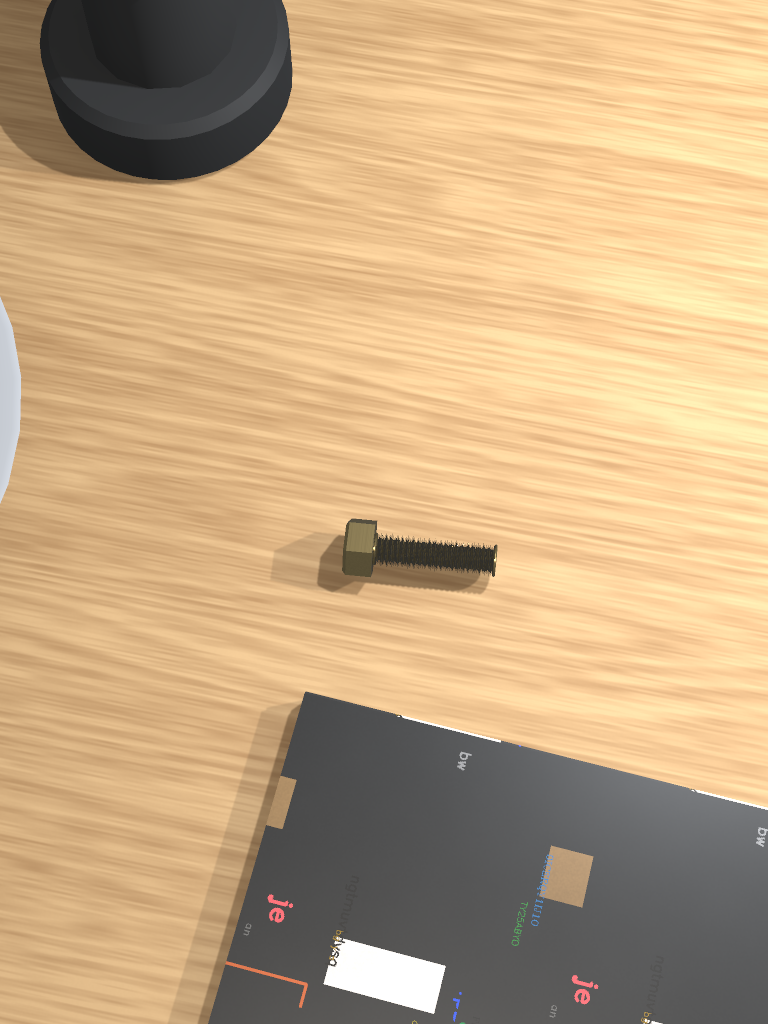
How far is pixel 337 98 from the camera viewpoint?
0.716 metres

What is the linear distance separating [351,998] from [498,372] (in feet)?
0.773

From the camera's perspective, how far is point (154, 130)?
671mm

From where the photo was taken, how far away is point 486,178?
0.701m

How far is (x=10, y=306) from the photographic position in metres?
0.680

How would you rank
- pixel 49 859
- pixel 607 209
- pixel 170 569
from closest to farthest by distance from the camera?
1. pixel 49 859
2. pixel 170 569
3. pixel 607 209

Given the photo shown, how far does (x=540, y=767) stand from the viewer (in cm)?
59.8

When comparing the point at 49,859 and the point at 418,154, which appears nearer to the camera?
the point at 49,859

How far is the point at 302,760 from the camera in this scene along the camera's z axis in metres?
0.600

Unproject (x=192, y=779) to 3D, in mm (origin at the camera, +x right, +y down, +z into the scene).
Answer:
(-65, 91, 608)

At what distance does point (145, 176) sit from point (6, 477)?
0.464 feet

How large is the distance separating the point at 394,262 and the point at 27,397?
0.487 ft

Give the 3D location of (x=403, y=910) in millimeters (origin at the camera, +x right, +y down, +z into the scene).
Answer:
(6, 129, 580)

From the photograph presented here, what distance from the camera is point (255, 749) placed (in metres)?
0.612

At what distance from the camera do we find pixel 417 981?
57.1cm

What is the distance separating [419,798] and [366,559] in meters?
0.085

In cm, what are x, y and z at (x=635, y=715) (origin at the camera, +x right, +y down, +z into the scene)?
(8.7, 7.0, 61.6)

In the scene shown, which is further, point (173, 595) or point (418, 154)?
point (418, 154)

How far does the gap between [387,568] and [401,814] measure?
9.2 centimetres

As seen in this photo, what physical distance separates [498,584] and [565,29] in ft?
0.800

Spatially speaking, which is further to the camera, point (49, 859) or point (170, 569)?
point (170, 569)

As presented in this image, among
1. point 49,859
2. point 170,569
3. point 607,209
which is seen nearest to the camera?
point 49,859

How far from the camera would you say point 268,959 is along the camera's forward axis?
1.883 feet
